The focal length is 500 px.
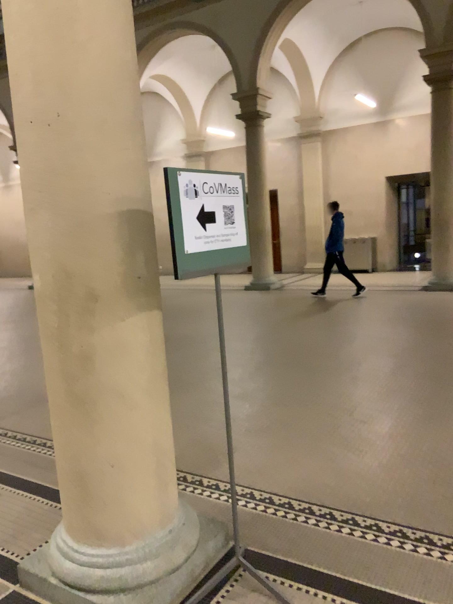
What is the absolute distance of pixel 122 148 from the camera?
2.02 metres

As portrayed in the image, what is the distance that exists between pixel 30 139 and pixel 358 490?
254 centimetres

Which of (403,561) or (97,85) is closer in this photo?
(97,85)

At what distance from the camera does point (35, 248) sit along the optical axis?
6.64ft

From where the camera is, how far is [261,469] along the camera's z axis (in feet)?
10.8

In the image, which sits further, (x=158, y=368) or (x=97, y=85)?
(x=158, y=368)

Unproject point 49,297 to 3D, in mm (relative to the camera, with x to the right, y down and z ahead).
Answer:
(-717, 8, 2057)

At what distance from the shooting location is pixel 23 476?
11.3 ft

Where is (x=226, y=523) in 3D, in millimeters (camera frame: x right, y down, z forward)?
(5, 1219, 2695)

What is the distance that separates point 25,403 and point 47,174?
3.50 meters

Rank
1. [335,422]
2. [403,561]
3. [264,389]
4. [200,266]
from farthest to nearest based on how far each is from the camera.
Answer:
[264,389] > [335,422] > [403,561] > [200,266]

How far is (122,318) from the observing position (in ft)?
6.77

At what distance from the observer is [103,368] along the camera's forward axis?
2053 mm

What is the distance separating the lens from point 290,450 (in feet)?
11.5

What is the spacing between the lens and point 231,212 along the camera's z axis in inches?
81.4

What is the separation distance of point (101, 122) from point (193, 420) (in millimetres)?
2844

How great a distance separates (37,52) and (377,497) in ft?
9.11

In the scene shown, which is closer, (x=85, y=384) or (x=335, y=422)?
(x=85, y=384)

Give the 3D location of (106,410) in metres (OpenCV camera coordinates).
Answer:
(-0.49, 0.47, 2.07)

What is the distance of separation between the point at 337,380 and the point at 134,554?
3089 mm

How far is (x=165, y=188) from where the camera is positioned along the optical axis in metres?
1.78

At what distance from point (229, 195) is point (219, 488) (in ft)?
6.13

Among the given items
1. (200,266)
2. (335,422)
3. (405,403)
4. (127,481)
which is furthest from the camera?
(405,403)
